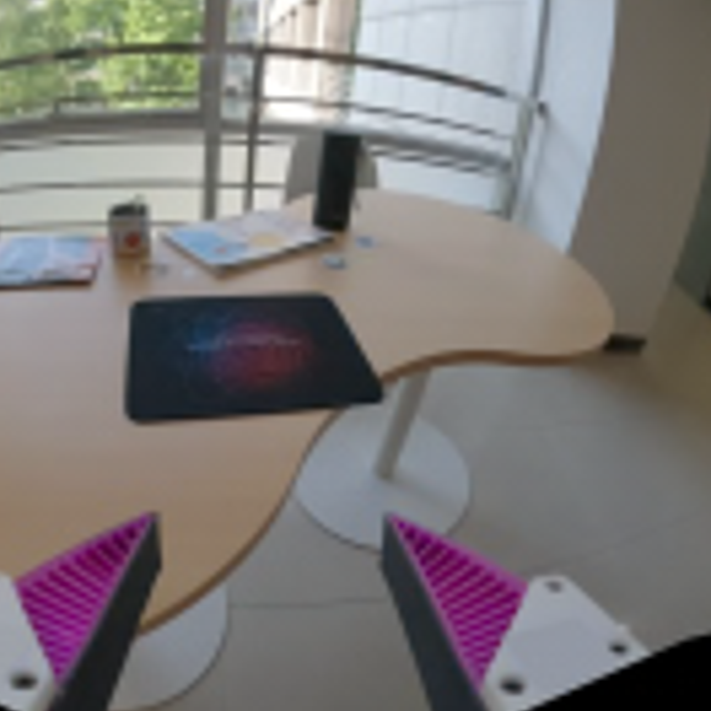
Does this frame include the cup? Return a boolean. true
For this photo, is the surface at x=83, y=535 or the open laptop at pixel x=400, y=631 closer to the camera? I can't tell, because I don't see any open laptop.
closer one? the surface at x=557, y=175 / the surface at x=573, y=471 the surface at x=573, y=471
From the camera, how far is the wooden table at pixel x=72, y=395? 0.453 meters
